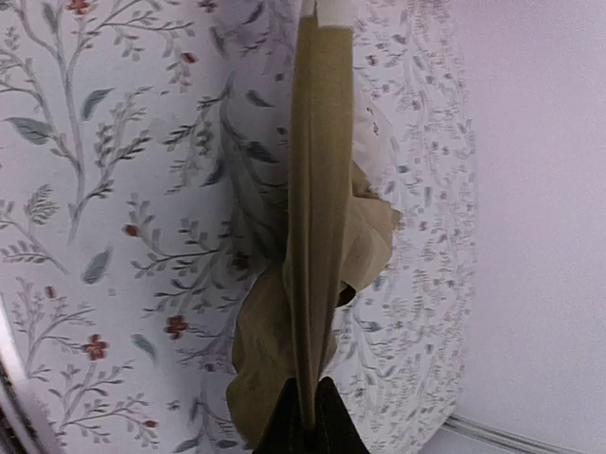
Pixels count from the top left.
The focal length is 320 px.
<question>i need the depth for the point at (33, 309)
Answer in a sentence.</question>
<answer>The range from the camera to the point at (33, 309) is 14.9 centimeters.</answer>
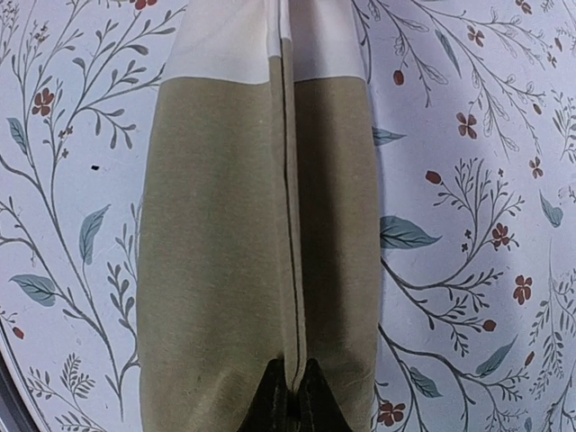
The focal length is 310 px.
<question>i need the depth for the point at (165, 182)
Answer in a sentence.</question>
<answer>The range from the camera to the point at (165, 182) is 10.1 centimeters.</answer>
